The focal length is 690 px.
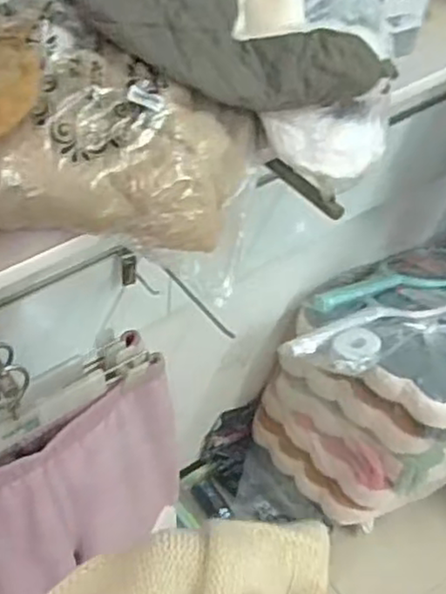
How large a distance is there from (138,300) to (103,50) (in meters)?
0.584

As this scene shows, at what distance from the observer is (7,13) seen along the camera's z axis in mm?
622

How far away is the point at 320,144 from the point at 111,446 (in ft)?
1.299

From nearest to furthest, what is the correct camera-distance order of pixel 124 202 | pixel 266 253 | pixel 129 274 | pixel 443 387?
pixel 124 202, pixel 129 274, pixel 443 387, pixel 266 253

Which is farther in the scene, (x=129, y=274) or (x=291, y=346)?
(x=291, y=346)

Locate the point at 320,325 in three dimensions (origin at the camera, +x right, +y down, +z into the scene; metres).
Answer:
(0.209, 0.068, 1.541)

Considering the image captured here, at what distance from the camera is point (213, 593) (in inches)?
14.05

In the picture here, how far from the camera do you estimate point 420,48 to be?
109.7 cm

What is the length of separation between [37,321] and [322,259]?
0.803 m

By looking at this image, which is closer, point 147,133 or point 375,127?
point 147,133

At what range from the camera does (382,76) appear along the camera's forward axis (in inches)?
28.38

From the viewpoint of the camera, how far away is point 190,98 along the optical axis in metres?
0.682

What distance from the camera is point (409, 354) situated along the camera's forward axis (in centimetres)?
147.3

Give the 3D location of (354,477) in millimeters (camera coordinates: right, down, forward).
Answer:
(301, 422, 1588)

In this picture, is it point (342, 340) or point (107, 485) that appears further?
point (342, 340)

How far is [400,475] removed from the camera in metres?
1.493

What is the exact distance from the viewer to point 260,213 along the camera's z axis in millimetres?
1514

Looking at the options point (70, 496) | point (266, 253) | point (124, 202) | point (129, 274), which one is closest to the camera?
point (124, 202)

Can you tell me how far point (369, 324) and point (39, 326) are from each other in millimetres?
763

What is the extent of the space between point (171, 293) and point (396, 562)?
106.6 centimetres

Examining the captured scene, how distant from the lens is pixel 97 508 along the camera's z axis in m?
0.833

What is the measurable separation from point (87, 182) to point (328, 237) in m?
1.060

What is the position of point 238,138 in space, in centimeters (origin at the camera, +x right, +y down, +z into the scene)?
(1.3, -15.9, 73.6)
